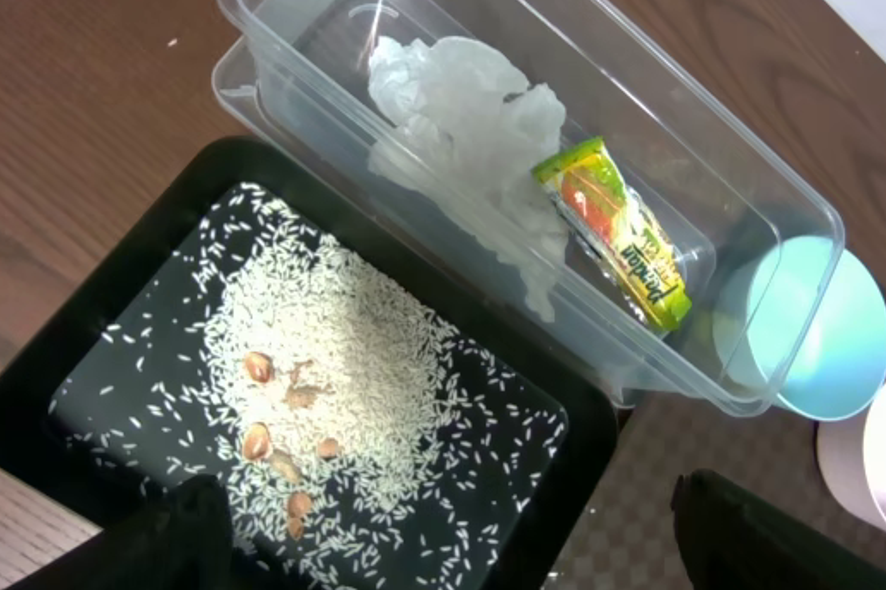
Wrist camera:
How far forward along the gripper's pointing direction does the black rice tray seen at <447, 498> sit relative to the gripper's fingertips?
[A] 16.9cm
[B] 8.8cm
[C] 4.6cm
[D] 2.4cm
A
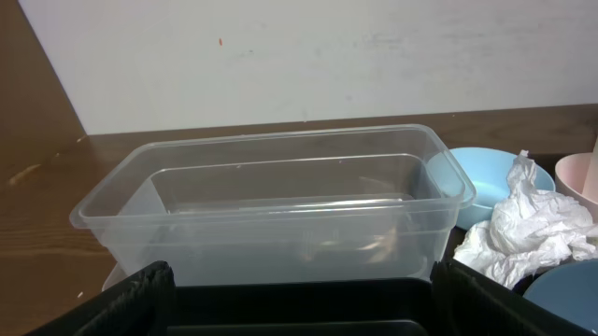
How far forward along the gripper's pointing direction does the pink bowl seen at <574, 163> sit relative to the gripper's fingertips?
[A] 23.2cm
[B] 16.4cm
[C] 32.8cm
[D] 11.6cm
A
